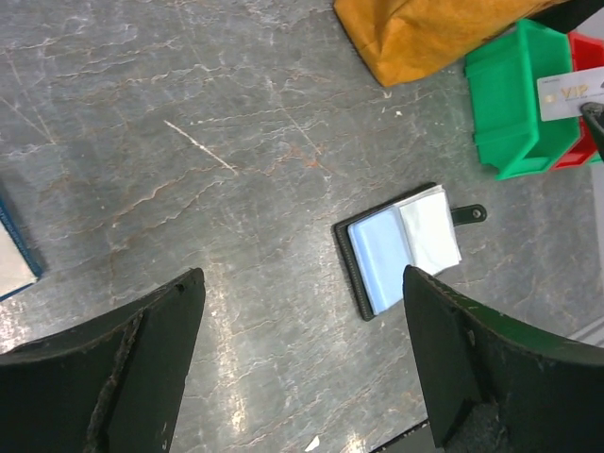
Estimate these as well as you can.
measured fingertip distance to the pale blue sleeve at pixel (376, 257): 24.1 cm
